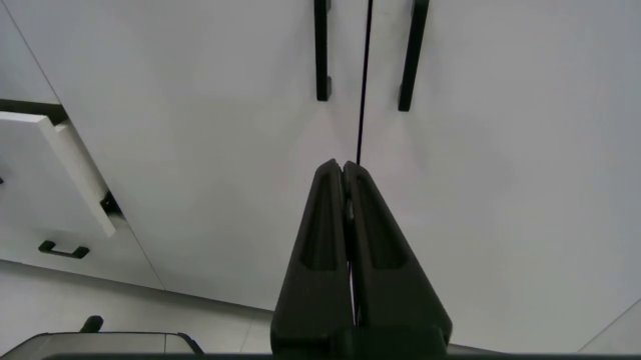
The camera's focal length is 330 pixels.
Operator: Which object has the greater depth, the spot at pixel x=186, y=184 or the spot at pixel x=400, y=54?
Robot: The spot at pixel x=186, y=184
Operator: Which object has the greater depth, the spot at pixel x=67, y=108 or the spot at pixel x=191, y=246?
Robot: The spot at pixel x=191, y=246
Operator: Which object has the greater depth, the spot at pixel x=110, y=254 or the spot at pixel x=167, y=69?
Robot: The spot at pixel x=110, y=254
Operator: Estimate depth: the spot at pixel x=85, y=83. (Unit: centimetres)
Robot: 37.8 centimeters
